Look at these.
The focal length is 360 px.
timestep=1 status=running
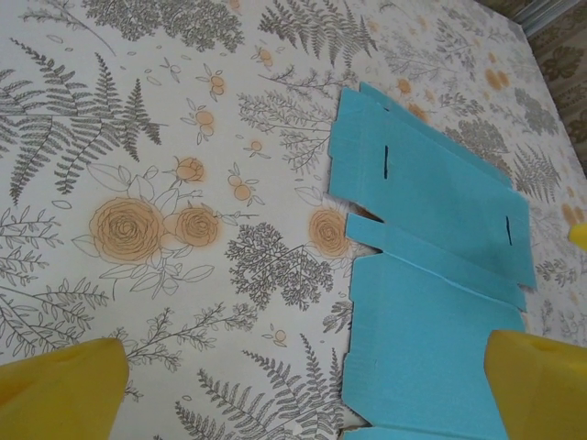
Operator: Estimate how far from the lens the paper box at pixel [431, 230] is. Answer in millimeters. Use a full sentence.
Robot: The paper box at pixel [431, 230] has a depth from the camera of 354 mm.
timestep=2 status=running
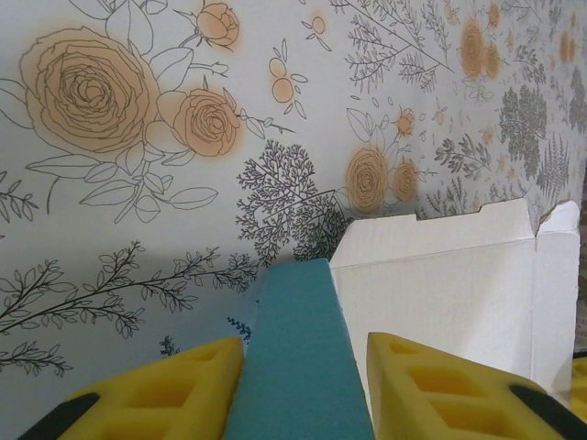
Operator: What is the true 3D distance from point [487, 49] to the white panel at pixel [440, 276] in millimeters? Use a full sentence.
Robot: As the crow flies, point [487, 49] to the white panel at pixel [440, 276] is 229 mm.
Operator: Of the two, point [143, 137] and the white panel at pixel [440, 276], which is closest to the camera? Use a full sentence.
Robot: Between the white panel at pixel [440, 276] and point [143, 137], the nearer to the camera turns out to be point [143, 137].
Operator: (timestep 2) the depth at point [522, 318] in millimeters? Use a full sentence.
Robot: Point [522, 318] has a depth from the camera of 223 mm.
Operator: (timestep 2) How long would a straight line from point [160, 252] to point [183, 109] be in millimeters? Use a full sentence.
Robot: Taking depth into account, point [160, 252] and point [183, 109] are 55 mm apart.
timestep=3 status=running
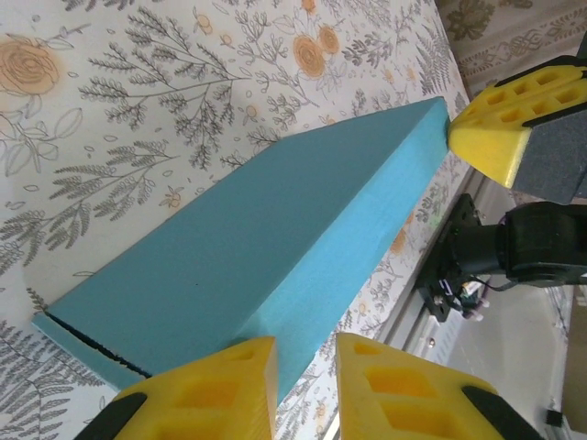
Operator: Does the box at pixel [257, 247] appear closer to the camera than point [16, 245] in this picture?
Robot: yes
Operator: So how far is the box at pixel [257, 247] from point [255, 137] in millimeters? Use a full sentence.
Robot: As the crow flies, the box at pixel [257, 247] to point [255, 137] is 161 mm.
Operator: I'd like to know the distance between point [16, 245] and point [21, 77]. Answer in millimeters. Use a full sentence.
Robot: A straight line from point [16, 245] to point [21, 77] would be 83 mm long.
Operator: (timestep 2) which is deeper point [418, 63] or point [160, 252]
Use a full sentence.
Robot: When point [418, 63] and point [160, 252] are compared by camera distance, the farther is point [418, 63].
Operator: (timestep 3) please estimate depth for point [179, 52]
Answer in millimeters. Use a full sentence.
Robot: Judging by eye, point [179, 52] is 235 mm from the camera.
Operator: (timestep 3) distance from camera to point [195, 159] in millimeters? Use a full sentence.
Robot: The photo places point [195, 159] at a depth of 235 mm.
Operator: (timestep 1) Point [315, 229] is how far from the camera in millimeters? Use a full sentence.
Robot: The photo places point [315, 229] at a depth of 279 mm.
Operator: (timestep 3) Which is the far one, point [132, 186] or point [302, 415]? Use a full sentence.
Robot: Of point [132, 186] and point [302, 415], the one with the larger depth is point [302, 415].
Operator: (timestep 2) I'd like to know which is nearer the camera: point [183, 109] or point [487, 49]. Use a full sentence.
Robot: Measured from the camera, the closer of point [183, 109] and point [487, 49] is point [183, 109].
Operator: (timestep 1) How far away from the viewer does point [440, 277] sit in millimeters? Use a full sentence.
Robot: The distance between the lens and point [440, 277] is 339 mm.
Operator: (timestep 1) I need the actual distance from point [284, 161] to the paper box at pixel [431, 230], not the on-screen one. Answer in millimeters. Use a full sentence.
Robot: Going straight from point [284, 161] to the paper box at pixel [431, 230] covers 169 mm.
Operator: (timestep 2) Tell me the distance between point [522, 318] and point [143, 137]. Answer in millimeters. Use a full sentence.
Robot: The distance of point [522, 318] from point [143, 137] is about 238 mm.
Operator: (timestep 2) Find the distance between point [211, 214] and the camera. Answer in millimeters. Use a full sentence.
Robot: Point [211, 214] sits 148 mm from the camera.
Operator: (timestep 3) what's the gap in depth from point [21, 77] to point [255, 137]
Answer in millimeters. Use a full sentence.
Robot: The extra depth of point [255, 137] over point [21, 77] is 97 mm.
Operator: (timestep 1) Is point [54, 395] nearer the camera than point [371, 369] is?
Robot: yes
